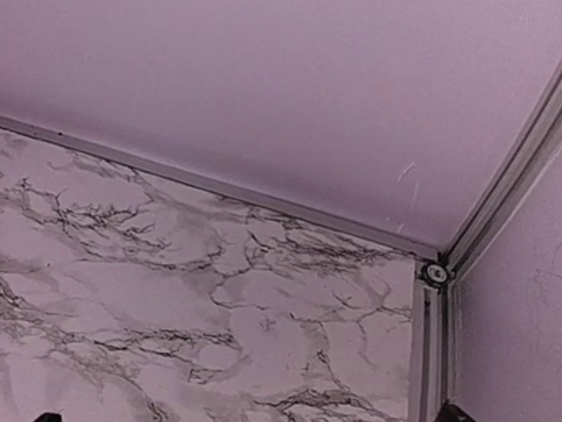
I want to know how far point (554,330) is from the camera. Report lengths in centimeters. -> 34.5
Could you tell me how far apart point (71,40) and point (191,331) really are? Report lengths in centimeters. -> 35.3
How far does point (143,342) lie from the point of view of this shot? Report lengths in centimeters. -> 39.2
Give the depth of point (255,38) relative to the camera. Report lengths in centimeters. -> 44.8
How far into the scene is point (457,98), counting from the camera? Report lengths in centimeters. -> 44.6
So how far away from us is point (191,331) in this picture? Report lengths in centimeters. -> 41.2
